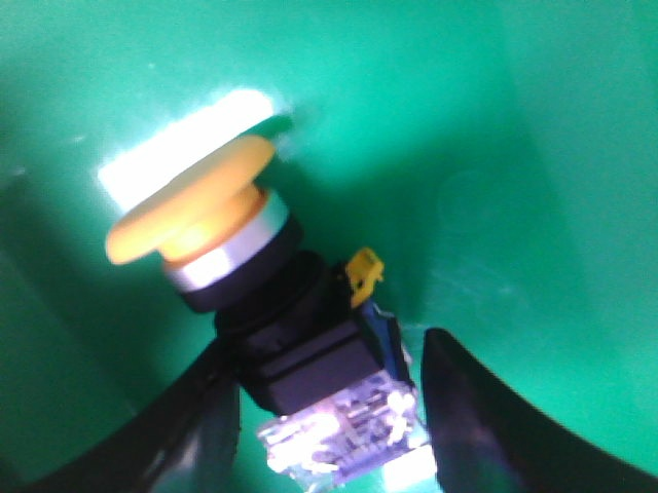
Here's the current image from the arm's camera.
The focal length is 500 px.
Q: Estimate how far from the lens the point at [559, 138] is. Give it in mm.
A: 119
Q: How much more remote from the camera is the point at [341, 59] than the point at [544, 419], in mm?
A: 37
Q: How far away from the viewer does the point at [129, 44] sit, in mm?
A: 111
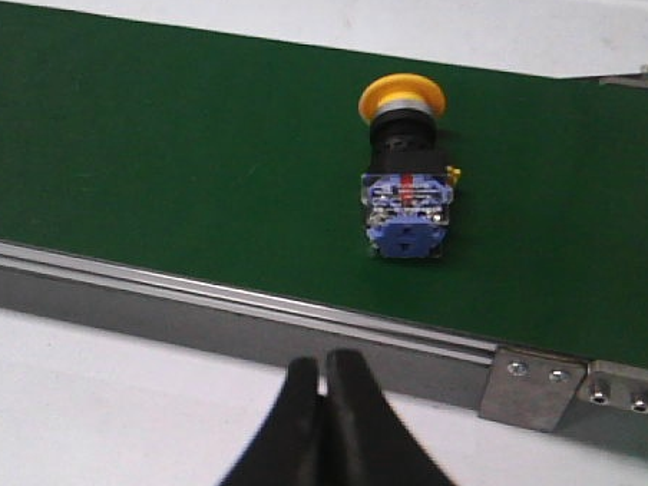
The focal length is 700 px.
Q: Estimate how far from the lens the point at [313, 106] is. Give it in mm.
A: 342
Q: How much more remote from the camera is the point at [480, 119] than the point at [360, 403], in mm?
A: 239
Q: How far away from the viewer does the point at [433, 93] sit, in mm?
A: 305
